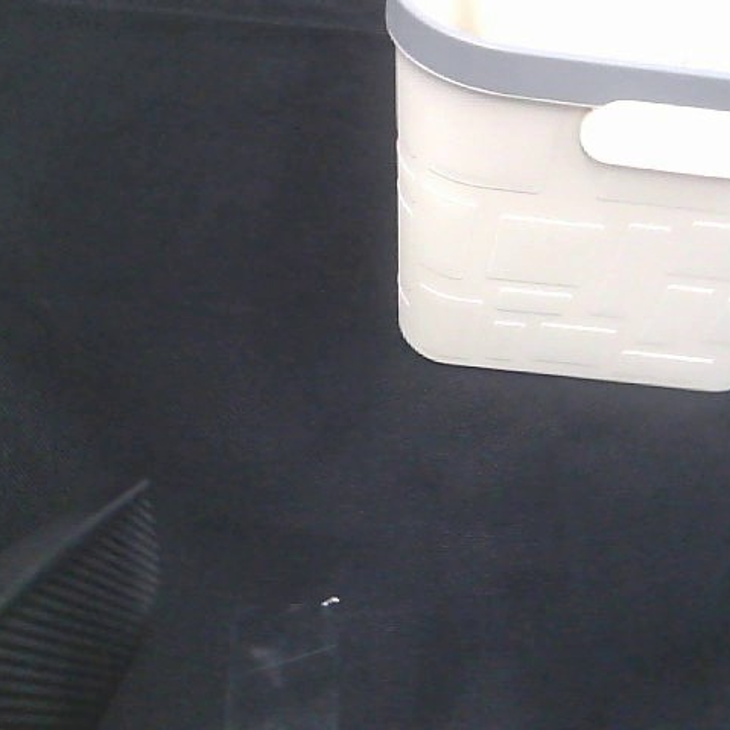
up-down alignment to the white bin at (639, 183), tool frame: up by 2 cm
L/R of the white bin w.r.t. gripper: right
